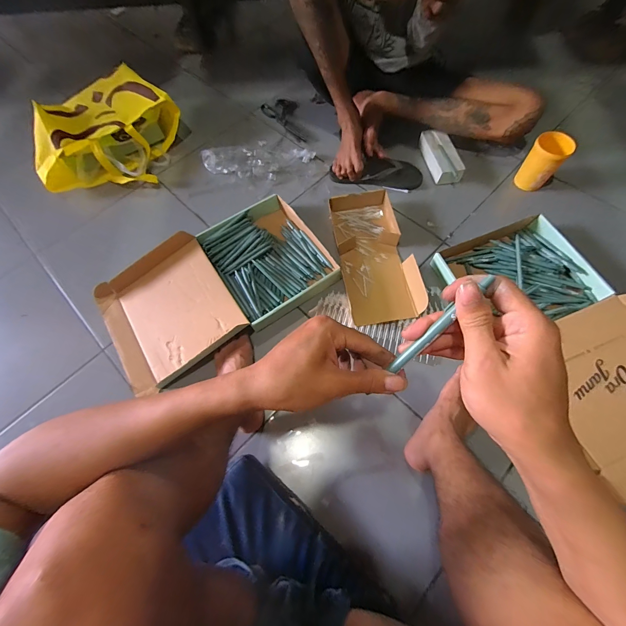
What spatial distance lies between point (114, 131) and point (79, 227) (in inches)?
12.51

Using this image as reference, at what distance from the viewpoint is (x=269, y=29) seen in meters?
1.469

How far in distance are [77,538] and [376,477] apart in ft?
1.718

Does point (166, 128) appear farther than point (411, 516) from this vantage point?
Yes

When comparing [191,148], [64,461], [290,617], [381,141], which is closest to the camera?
[64,461]

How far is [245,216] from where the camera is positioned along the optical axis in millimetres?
812

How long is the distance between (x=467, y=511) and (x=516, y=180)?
2.897 ft

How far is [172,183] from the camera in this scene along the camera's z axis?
1031 millimetres

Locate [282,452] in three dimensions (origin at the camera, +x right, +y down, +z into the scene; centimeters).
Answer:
(-6.5, 29.4, 63.1)

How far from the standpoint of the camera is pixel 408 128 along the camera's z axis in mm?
916

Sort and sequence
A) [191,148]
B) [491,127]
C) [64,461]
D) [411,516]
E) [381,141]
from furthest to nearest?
[191,148] → [381,141] → [491,127] → [411,516] → [64,461]

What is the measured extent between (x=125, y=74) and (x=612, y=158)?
5.134 ft

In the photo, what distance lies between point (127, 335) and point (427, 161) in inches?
37.17

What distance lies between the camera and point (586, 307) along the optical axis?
67.5 centimetres

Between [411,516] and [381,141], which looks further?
[381,141]

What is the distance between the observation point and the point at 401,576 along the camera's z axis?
0.511m

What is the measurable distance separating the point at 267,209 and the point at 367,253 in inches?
12.10

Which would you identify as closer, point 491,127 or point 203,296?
point 203,296

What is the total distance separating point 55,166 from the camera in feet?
2.902

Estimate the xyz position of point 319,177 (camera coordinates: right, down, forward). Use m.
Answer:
(0.021, -0.418, 0.919)

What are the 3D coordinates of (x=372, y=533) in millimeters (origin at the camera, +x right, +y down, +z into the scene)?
(110, 409, 554)

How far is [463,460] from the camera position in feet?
1.406

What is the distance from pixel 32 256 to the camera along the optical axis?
0.821 metres
